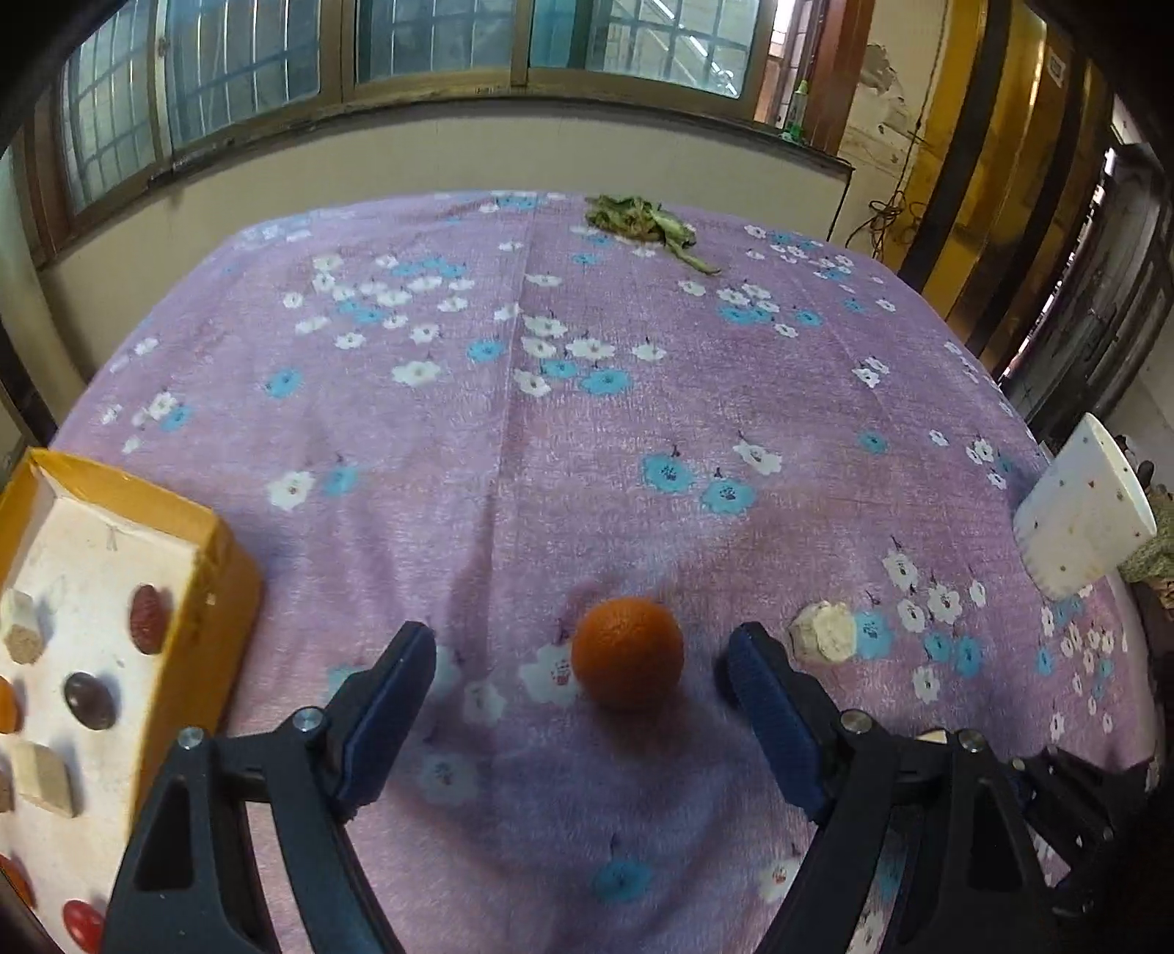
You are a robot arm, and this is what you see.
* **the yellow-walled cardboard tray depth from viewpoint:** 11.7 cm
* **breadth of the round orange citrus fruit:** 3.3 cm
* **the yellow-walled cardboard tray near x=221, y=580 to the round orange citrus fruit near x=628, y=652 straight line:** 13.6 cm
